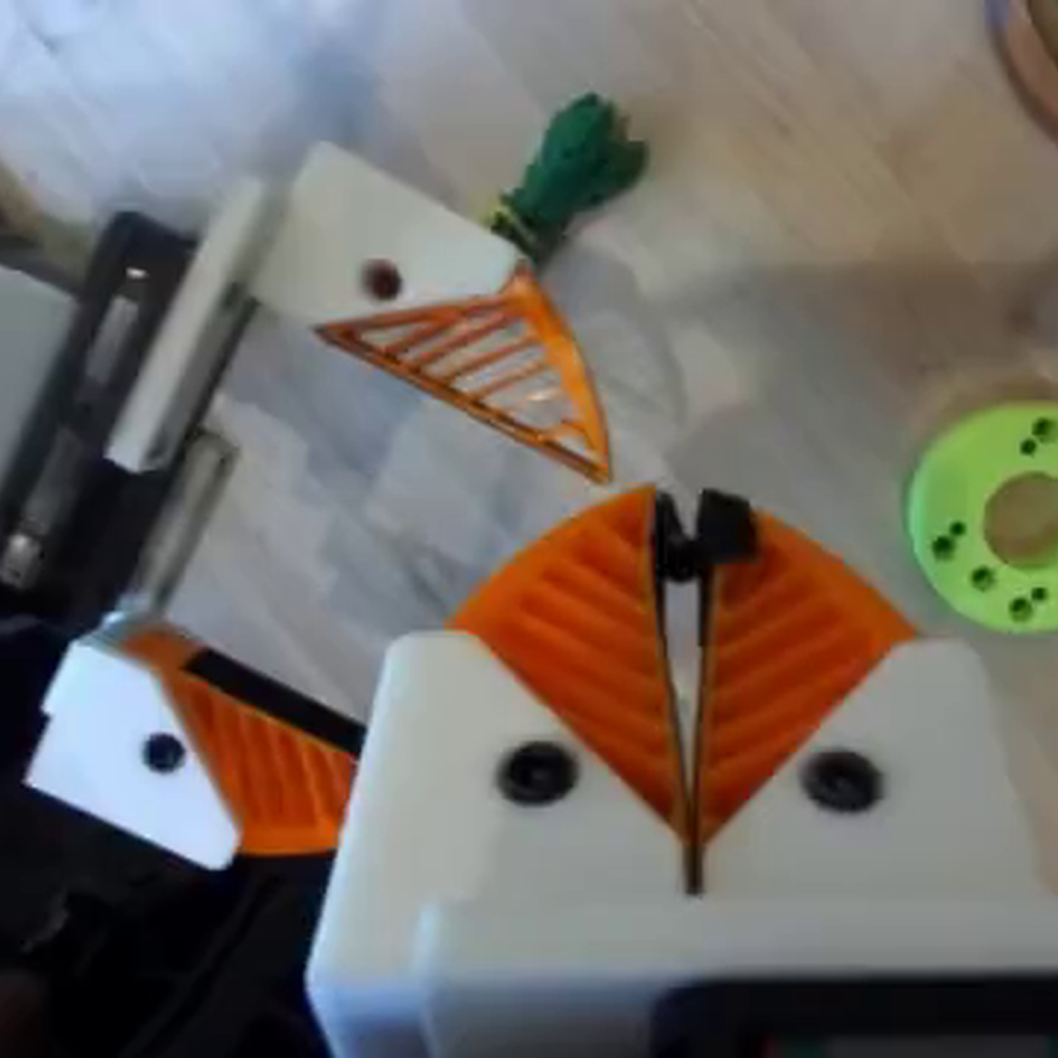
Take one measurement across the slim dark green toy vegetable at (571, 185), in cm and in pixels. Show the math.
Actual span ≈ 2.9 cm
Opposite edges: (536, 150), (594, 208)
Span in the image = √((594 - 536)² + (208 - 150)²) = 82 px
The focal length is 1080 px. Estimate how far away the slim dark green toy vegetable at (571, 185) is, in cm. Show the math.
Distance = focal length · actual span / span in the image = 1080 · 2.9 / 82 = 38.2 cm
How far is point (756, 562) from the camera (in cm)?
17.2
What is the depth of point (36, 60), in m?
0.42
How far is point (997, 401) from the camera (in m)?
0.42
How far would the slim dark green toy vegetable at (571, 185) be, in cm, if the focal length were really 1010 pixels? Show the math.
Distance = focal length · actual span / span in the image = 1010 · 2.9 / 82 = 35.7 cm
